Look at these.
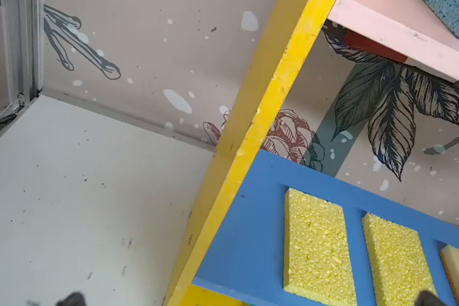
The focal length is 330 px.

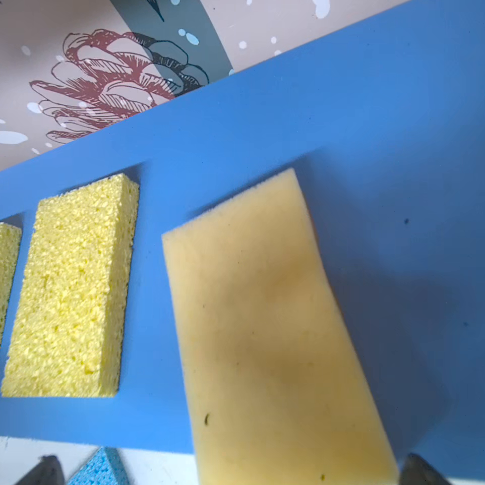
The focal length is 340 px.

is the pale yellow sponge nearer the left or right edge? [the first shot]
right
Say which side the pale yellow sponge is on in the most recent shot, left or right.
left
